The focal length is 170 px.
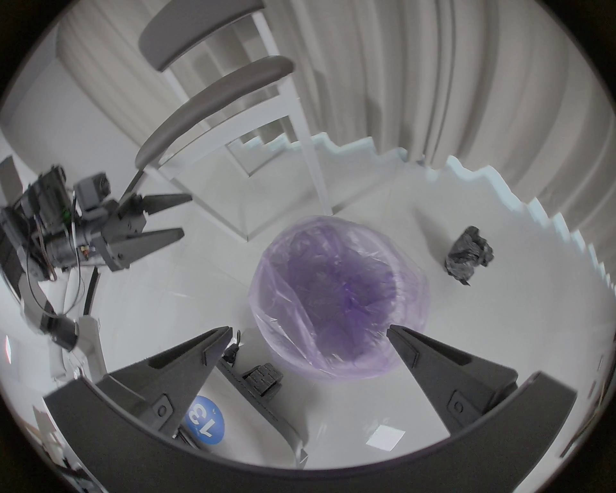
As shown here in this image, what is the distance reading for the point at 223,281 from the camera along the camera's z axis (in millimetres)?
572

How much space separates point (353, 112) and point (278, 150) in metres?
0.438

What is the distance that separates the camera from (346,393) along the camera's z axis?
1.104ft

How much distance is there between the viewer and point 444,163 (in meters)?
0.453

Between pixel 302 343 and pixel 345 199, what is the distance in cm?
49.2

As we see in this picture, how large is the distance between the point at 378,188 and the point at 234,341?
720 mm

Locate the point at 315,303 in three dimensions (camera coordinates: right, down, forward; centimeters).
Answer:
(2.0, 13.3, 38.0)

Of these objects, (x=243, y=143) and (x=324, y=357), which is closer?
(x=324, y=357)

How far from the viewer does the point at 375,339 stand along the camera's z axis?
188mm

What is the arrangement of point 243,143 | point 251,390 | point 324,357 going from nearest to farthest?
point 324,357
point 251,390
point 243,143

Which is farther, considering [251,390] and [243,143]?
[243,143]

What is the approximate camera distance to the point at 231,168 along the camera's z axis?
868 millimetres

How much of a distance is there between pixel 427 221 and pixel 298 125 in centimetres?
46.2

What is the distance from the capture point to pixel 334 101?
18.68 inches

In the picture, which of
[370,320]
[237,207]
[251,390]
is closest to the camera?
[370,320]

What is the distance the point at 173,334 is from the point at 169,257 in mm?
410

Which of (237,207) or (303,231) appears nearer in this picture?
(303,231)

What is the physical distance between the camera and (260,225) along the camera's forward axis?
0.626 metres

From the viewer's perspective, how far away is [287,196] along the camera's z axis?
2.120 feet

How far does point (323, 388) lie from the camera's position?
35.5 cm

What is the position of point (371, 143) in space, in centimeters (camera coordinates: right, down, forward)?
(28.8, -46.5, 64.6)

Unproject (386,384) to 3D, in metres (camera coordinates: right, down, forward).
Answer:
(0.200, 0.347, 0.319)

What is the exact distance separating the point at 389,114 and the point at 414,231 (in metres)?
0.403
